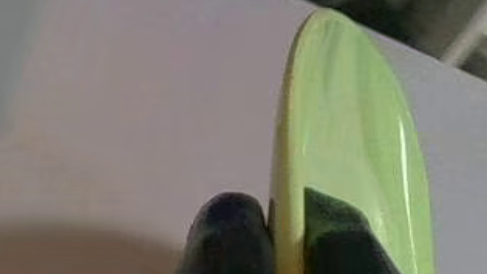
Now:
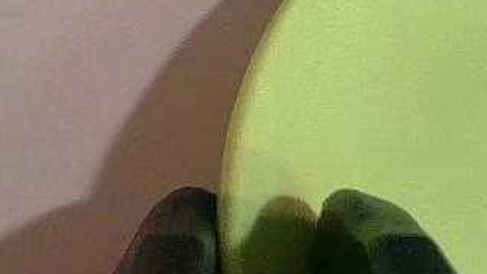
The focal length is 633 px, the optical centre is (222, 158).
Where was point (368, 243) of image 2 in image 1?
on the gripper
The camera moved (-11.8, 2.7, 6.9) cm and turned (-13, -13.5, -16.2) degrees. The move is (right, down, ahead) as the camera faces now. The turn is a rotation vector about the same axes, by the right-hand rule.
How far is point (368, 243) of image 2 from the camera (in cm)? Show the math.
Match in image 1: it moves with the camera, so can't triangulate
Depth: about 7.7 cm
